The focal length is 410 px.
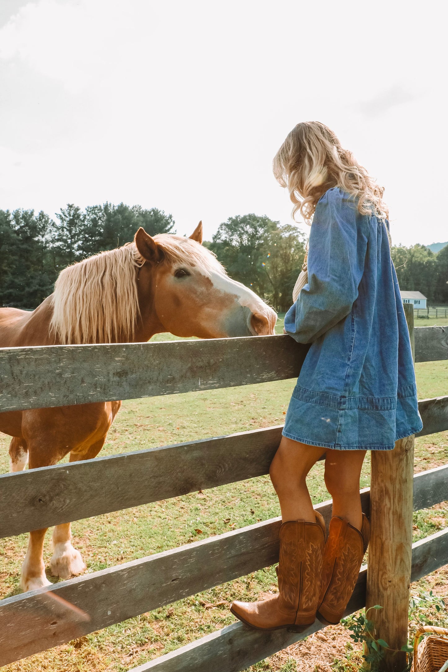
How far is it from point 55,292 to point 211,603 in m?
2.45

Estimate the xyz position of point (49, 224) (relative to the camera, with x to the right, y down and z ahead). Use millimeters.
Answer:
(-19897, -12693, 47281)

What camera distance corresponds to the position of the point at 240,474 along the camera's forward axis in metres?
1.76

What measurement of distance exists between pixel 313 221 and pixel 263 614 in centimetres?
163

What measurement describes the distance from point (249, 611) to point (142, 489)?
77 centimetres

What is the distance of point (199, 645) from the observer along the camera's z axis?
5.58 feet

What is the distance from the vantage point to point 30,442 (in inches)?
112

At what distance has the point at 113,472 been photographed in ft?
4.67

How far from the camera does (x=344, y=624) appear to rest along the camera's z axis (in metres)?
2.45

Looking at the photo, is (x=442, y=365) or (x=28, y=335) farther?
(x=442, y=365)

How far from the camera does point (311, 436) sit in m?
1.59

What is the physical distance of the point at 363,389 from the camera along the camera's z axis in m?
1.64

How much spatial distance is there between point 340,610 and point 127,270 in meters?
2.40

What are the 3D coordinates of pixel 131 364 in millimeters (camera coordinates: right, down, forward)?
(-313, 95, 1404)

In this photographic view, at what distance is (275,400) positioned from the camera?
9.41 m

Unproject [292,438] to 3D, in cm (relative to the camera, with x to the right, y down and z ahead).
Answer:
(27, 40, 162)

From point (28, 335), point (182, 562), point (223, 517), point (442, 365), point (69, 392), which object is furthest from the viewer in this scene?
point (442, 365)

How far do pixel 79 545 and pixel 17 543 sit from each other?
1.92 ft

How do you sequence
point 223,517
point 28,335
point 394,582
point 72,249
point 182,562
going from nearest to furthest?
point 182,562
point 394,582
point 28,335
point 223,517
point 72,249

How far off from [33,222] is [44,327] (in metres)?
48.1

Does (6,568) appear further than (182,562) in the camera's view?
Yes

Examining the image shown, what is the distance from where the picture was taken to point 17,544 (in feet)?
12.2
